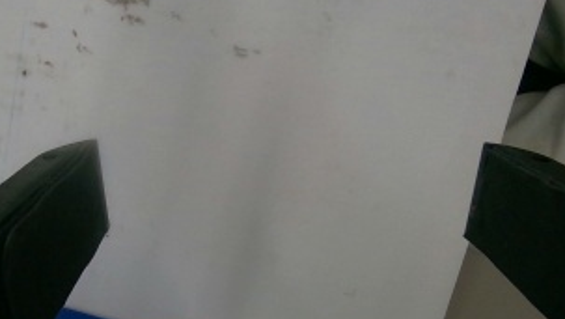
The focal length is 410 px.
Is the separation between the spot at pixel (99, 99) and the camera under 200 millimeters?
nope
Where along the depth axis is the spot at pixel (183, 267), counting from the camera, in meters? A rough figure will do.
0.26 meters
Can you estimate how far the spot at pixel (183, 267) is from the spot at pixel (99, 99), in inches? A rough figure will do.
5 inches
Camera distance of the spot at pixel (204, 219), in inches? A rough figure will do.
10 inches
